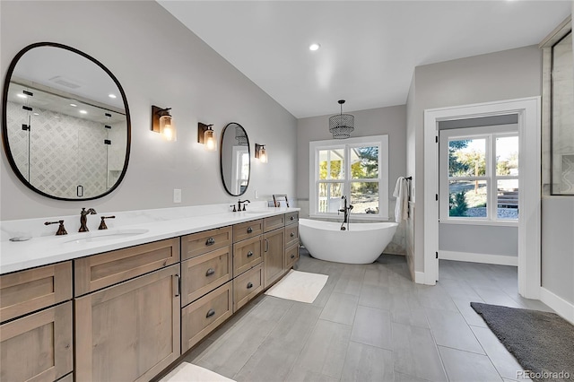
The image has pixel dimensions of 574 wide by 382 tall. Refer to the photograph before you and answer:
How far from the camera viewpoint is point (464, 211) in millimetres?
4062

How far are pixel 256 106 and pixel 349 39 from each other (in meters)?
1.59

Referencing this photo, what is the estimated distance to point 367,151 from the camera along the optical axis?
15.6ft

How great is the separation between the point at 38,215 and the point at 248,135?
7.93ft

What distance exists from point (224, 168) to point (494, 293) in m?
3.44

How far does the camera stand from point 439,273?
3363 millimetres

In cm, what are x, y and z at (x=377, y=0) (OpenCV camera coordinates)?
(75, -160, 198)

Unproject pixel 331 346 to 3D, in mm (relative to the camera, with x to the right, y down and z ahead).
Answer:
(335, 1173, 1782)

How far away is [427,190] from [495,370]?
1894 mm

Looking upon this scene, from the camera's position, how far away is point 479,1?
6.52 ft

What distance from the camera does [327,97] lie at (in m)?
4.03

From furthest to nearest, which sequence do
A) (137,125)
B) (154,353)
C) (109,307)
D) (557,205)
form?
1. (557,205)
2. (137,125)
3. (154,353)
4. (109,307)

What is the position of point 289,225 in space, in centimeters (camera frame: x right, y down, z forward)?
(3, 48, 327)

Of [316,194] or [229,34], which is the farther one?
[316,194]

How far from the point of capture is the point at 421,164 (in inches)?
118

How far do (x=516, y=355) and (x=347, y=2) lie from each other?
299 centimetres

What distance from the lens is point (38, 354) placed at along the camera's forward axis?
0.90 metres

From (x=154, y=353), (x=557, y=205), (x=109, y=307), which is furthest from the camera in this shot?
(x=557, y=205)

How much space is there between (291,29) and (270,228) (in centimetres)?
207

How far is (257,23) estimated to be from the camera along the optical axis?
2242 mm

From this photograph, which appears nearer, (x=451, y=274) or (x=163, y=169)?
(x=163, y=169)

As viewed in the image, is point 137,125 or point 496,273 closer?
point 137,125

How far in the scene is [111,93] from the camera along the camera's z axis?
1.68 m
